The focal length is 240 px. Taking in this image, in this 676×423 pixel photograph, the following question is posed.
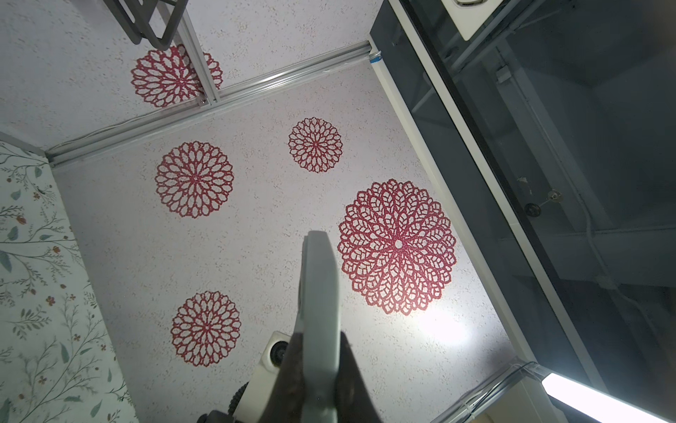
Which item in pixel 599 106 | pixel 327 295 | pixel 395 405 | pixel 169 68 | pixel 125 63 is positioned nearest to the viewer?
pixel 327 295

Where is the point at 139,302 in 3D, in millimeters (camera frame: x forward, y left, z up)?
(603, 452, -222)

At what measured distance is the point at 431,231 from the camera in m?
0.748

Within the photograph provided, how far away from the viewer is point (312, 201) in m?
0.707

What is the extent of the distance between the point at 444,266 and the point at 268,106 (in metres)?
0.720

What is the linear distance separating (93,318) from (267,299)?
367 mm

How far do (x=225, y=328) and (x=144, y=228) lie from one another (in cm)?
32.7

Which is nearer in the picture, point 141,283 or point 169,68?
point 169,68

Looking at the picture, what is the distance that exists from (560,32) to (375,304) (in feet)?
8.237

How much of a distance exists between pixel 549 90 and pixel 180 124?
247.7cm

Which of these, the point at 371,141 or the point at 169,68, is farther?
the point at 371,141

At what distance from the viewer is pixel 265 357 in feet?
0.776

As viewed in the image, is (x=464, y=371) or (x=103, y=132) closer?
(x=103, y=132)

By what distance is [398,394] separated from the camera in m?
0.658

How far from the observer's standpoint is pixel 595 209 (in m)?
1.741

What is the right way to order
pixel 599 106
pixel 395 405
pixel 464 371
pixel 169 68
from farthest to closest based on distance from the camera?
1. pixel 599 106
2. pixel 464 371
3. pixel 395 405
4. pixel 169 68

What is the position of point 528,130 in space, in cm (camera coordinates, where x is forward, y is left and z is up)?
(191.0, -170.7, 60.0)

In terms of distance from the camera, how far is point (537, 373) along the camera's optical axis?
0.641 meters

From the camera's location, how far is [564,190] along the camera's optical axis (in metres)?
1.855

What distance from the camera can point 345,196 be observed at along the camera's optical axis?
2.377 ft

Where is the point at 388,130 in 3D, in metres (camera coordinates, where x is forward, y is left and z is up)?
(0.782, -0.234, 0.246)

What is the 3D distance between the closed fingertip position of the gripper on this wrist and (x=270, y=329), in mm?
612

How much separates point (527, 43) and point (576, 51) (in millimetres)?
344

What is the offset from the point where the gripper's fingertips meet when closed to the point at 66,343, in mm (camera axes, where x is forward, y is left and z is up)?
(331, 450, -175)

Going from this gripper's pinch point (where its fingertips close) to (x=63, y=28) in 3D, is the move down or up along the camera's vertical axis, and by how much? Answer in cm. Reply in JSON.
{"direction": "up", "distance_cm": 34.1}

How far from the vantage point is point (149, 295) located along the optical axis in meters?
0.609

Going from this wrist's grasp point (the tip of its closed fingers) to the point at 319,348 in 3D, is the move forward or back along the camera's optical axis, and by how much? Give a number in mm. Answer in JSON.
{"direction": "back", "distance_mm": 22}
